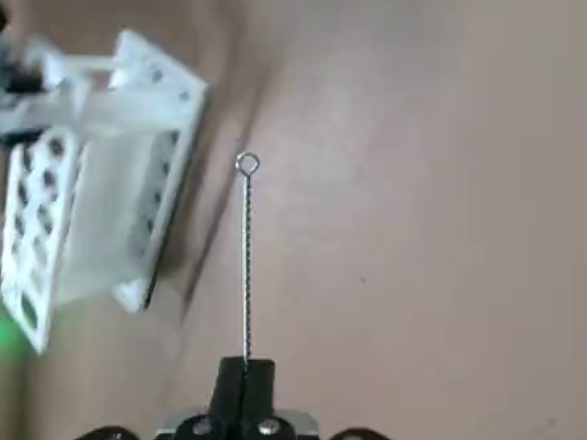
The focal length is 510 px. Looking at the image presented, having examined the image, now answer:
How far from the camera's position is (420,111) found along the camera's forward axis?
0.26 meters

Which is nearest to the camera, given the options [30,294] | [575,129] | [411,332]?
[575,129]

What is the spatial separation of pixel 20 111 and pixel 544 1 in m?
0.27

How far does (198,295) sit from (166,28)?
0.20 m

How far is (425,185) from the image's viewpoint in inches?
10.55

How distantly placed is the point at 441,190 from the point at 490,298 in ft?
0.19

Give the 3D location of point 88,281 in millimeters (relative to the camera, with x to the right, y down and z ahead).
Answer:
(-163, 49, 401)

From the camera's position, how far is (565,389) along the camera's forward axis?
0.24m

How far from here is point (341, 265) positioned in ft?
1.02

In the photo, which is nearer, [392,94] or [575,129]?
[575,129]

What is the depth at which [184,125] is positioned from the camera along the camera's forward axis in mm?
363

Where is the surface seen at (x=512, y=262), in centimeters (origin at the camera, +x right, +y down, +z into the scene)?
(10.5, 2.1, 24.9)

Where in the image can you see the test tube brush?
(246, 260)

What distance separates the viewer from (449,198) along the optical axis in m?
0.26

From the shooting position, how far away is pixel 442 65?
25.1 cm

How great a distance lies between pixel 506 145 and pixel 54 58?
24.6cm

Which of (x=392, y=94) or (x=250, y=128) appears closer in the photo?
(x=392, y=94)

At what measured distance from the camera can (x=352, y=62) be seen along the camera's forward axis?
0.28 meters
